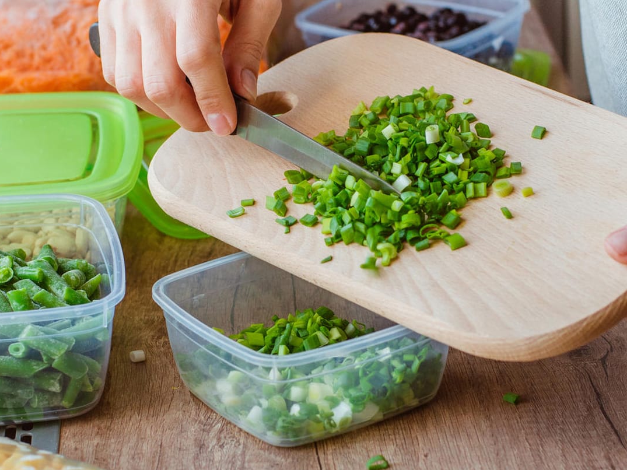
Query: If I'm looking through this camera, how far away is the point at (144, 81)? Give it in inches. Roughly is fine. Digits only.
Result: 25
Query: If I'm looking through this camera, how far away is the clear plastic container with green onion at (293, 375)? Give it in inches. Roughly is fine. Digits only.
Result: 23
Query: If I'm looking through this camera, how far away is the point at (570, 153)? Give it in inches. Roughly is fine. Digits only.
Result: 26
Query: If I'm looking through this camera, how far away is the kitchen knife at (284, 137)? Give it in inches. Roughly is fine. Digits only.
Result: 26
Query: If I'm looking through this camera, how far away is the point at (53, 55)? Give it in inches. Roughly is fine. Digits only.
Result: 33
